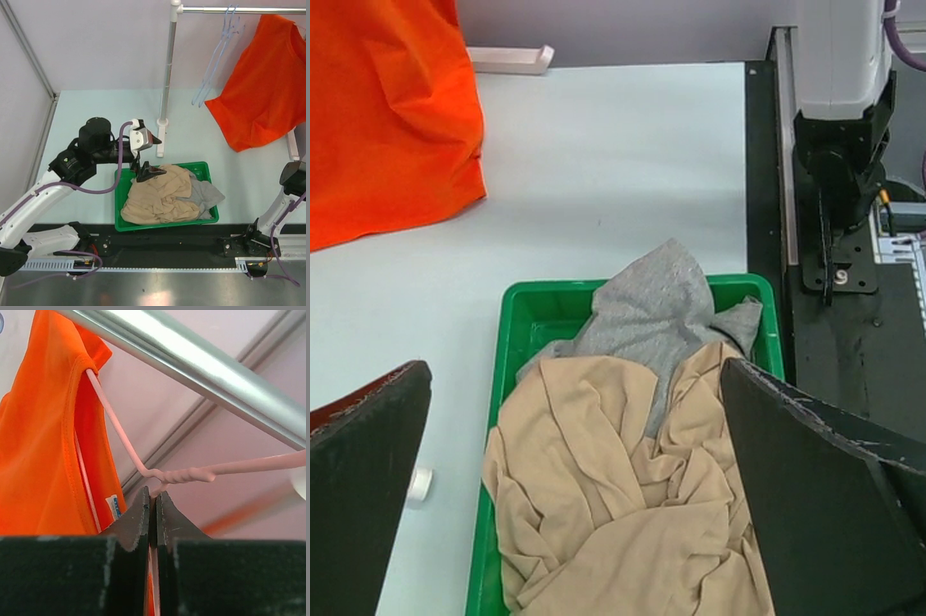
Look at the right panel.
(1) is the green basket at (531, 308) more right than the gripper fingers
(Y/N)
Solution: N
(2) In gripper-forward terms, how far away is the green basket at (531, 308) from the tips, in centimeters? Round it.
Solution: 24 cm
